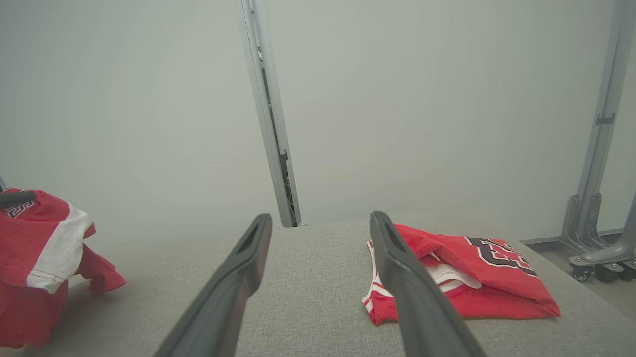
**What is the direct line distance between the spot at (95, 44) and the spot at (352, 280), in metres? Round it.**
0.94 m.

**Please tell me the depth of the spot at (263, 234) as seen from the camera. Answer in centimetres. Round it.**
9 cm.

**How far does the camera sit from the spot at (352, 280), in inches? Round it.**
13 in.

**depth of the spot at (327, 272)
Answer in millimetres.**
361 mm.

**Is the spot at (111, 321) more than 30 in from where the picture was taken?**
No.

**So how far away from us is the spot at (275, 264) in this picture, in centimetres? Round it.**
40 cm.

